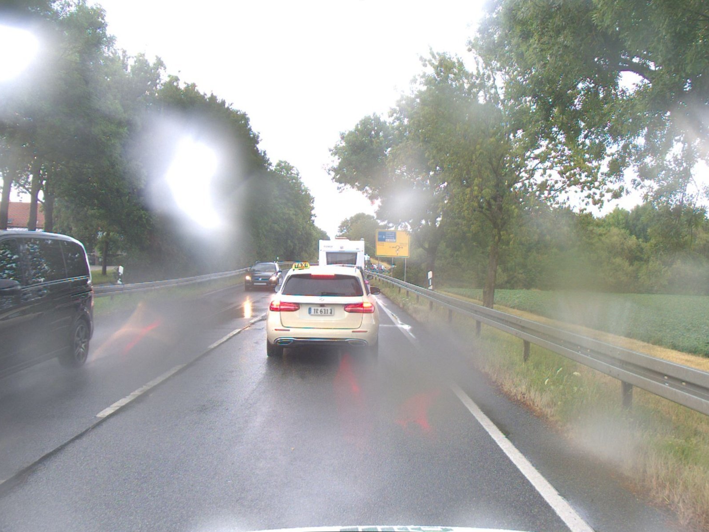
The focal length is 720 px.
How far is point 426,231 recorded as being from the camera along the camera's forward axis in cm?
4250

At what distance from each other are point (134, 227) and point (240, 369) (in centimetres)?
2754

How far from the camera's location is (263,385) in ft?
30.4

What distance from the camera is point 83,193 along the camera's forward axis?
35.2 m

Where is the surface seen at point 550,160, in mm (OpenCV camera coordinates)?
(7747, -3995, 28256)

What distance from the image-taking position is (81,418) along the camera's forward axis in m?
7.09

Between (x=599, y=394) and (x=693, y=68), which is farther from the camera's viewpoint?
(x=599, y=394)

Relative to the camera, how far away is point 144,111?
1374 inches

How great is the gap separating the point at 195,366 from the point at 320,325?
204 centimetres

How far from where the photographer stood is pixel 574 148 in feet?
50.3

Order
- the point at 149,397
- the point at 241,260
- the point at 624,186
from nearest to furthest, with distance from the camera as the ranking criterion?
the point at 149,397, the point at 624,186, the point at 241,260

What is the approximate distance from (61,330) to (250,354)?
12.4 ft

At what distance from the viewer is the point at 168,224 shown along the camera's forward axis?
37.9 meters

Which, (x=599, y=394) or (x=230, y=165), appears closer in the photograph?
(x=599, y=394)

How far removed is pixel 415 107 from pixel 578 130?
11046 mm

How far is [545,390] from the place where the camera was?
28.0 ft

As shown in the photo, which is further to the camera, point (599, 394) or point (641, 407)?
point (599, 394)

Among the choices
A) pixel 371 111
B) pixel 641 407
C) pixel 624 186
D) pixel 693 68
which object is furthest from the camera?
pixel 371 111

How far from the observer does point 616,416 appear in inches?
272

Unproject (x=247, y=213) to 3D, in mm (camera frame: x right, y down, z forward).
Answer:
(-8792, -4112, 58704)

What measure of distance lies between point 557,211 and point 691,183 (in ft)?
59.9

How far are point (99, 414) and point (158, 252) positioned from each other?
31.3m

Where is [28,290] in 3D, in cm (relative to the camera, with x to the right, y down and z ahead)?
(-376, 27, 826)
